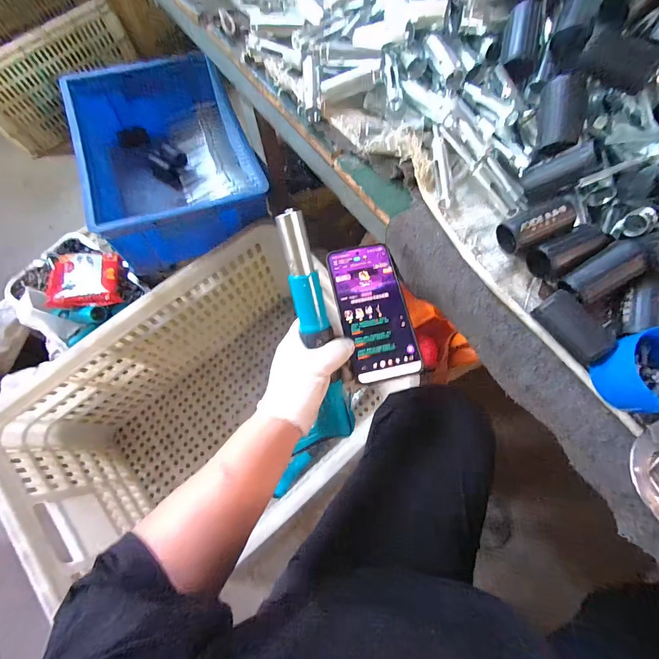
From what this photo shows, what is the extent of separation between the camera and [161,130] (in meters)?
0.82

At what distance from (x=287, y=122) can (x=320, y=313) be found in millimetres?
267

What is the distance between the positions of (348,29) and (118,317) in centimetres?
57.2

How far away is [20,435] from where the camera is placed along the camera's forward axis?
626mm

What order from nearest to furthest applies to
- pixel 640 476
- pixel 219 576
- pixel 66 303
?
pixel 640 476, pixel 219 576, pixel 66 303

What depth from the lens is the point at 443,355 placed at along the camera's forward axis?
669 mm

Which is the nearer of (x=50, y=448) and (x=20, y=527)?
(x=20, y=527)

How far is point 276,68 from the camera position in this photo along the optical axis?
0.42 metres

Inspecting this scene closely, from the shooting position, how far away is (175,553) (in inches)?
11.06

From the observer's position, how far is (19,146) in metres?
1.13

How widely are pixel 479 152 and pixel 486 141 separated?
0.047ft

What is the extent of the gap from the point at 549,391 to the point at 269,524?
0.43m

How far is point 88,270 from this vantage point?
25.22 inches

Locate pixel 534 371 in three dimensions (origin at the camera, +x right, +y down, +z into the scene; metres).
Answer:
(0.188, 0.038, 0.309)

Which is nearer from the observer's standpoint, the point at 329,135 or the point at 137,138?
the point at 329,135

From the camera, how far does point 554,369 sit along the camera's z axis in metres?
0.31

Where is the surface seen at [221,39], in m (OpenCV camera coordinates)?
(-0.150, -0.403, 0.468)

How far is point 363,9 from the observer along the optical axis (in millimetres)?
426

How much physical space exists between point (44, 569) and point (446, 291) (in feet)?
2.30

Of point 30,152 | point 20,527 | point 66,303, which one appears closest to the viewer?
point 20,527

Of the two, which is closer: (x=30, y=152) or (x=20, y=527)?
(x=20, y=527)

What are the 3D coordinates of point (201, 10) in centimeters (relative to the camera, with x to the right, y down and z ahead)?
(-18.5, -46.2, 48.9)

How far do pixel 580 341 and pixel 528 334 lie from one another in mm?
42
